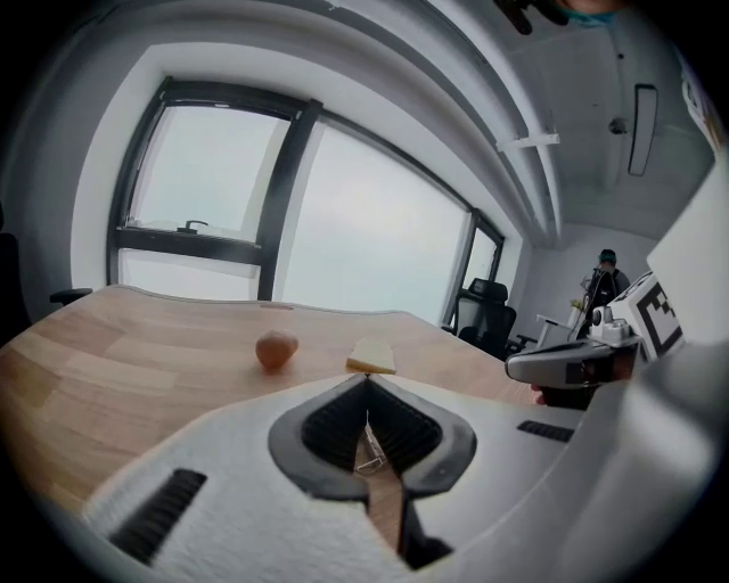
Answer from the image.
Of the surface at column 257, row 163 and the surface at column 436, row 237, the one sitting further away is the surface at column 436, row 237.
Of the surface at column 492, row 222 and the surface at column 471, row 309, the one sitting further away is the surface at column 492, row 222.
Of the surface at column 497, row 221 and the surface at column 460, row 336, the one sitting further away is the surface at column 497, row 221.
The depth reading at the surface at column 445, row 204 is 4.4 ft.
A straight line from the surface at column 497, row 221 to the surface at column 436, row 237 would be 3.0 ft long.
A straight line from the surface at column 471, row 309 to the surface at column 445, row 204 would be 3.1 ft long.
